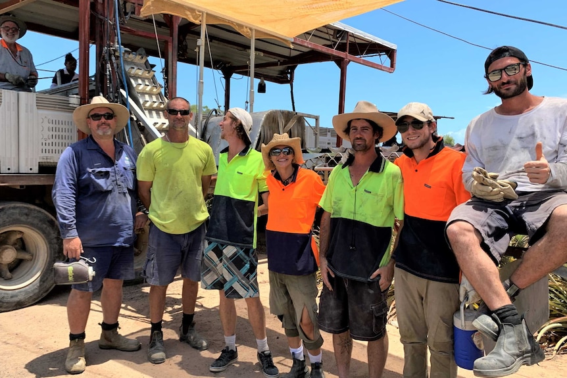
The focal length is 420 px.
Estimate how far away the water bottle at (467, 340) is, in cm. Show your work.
Edge pixels: (462, 301), (472, 370)
True span ~ 36.9 cm
Span in the image = sqrt((472 - 462)**2 + (370 - 301)**2) = 70 px
Distance = focal length * true span / span in the image = 420 * 36.9 / 70 = 221.4 cm
